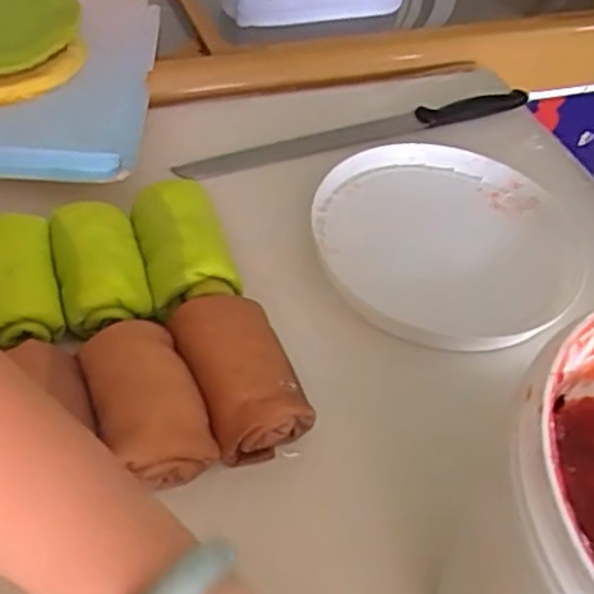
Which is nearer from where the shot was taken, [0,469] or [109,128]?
[0,469]

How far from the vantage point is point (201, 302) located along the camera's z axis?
0.476 meters

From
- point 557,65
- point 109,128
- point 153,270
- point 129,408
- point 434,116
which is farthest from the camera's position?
point 557,65

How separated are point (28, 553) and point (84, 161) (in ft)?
1.189

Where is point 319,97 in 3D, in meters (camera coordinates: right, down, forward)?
(0.022, -0.204, 0.747)

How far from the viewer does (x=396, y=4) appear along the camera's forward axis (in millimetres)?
870

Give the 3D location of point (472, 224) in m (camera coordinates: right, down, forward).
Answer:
(0.152, -0.064, 0.649)

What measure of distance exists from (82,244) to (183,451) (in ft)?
0.569

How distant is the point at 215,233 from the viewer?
51.2cm

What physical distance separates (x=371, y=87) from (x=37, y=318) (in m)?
0.462

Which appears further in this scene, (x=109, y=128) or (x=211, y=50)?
(x=211, y=50)

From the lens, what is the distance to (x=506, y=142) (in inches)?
28.10

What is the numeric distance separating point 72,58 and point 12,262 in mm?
240

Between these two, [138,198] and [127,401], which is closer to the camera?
[127,401]

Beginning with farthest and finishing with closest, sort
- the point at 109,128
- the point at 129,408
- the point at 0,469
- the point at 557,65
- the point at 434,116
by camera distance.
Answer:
the point at 557,65, the point at 434,116, the point at 109,128, the point at 129,408, the point at 0,469

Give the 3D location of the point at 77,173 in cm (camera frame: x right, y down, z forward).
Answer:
(-17.2, -9.7, 55.3)

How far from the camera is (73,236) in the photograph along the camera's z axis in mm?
495

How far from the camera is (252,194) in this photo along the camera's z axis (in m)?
0.632

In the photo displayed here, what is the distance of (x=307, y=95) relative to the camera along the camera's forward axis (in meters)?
0.745

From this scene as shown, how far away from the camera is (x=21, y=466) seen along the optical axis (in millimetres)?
266

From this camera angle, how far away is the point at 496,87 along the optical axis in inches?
30.67

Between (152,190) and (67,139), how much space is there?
0.321 ft

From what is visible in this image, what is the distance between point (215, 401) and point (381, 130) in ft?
1.263
